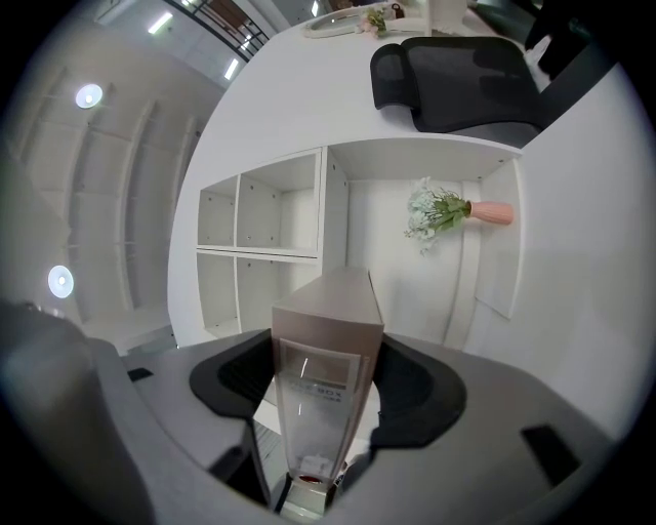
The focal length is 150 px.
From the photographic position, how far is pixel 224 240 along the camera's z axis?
0.74 meters

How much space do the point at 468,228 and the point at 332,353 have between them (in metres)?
0.63

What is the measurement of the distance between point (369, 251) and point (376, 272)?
8.4 cm

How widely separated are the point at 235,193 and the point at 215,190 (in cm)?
9.6

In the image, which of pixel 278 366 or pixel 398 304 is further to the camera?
pixel 398 304

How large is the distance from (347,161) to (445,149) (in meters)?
0.28

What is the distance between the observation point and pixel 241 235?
50.8cm

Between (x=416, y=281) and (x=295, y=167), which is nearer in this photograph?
(x=295, y=167)

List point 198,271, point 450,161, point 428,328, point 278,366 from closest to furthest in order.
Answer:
1. point 278,366
2. point 450,161
3. point 428,328
4. point 198,271

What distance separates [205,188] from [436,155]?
0.88 metres

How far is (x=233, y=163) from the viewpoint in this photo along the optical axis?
2.637 ft

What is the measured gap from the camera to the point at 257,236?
58.3cm

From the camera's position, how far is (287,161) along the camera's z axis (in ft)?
1.33

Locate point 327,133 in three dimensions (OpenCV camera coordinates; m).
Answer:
(-0.001, -0.557, 0.574)

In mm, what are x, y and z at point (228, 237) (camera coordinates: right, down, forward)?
(-541, -122, 755)

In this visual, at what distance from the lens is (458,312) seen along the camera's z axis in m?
0.46

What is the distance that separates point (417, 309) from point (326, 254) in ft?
1.39

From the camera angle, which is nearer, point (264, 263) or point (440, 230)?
point (440, 230)

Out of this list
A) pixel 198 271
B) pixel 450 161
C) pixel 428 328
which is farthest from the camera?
pixel 198 271

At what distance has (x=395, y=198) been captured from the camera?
0.53 meters

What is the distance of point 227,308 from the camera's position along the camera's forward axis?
779mm

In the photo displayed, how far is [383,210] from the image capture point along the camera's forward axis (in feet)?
1.81

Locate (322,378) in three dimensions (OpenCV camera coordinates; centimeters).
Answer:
(-0.3, 6.7, 7.5)
